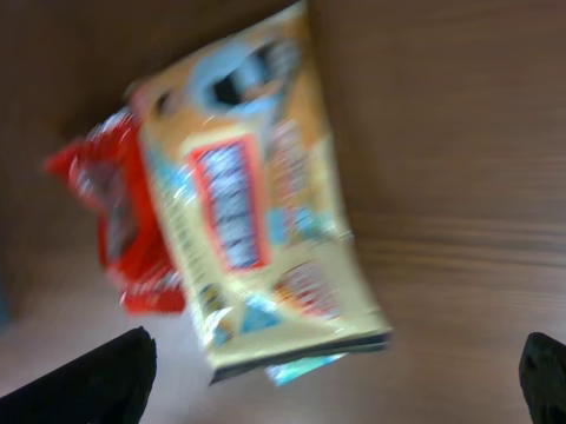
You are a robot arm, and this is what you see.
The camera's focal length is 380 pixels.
Question: how much left or right till im lined up with the red bag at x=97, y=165
Tell me briefly.
Answer: Probably 17.7 cm left.

